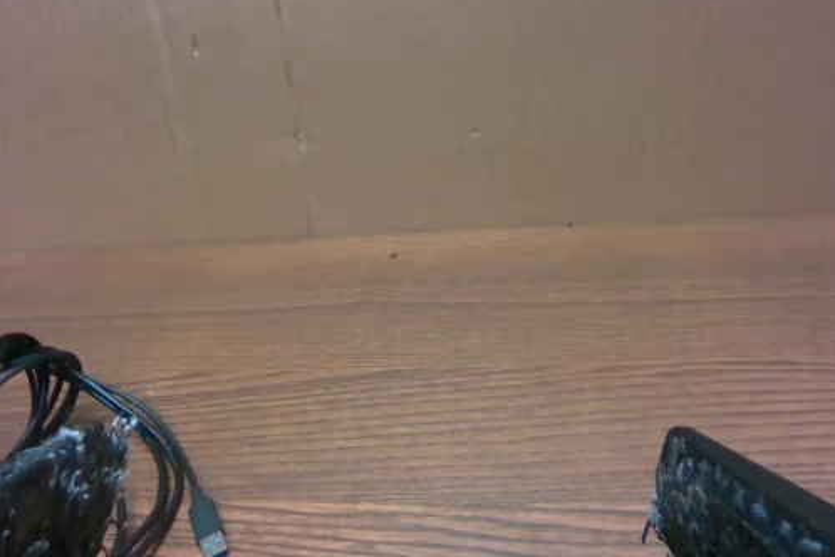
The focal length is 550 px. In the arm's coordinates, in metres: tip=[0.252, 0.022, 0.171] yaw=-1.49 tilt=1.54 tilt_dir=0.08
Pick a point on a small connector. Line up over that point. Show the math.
Small connector: at (208, 530)
Spot straight below the gripper: below the image
Error right in the image ≈ -0.119 m
Error up in the image ≈ 0.125 m
Image right, in the arm's axes = (cos(yaw), sin(yaw)) = (cos(-1.49), sin(-1.49)) = (0.081, -0.997)
Image up, in the arm's axes = (-sin(yaw), cos(yaw)) = (0.997, 0.081)
Move = error right × image right + error up × image up = -0.119 × (0.081, -0.997) + 0.125 × (0.997, 0.081) = (0.115, 0.129) m
Target = tip + move = (0.252, 0.022) + (0.115, 0.129) = (0.367, 0.151) m
Length of the move = √(0.115² + 0.129²) = 0.173 m
Already lined up (within 0.02 m)? 0.173 ≥ 0.02, so no
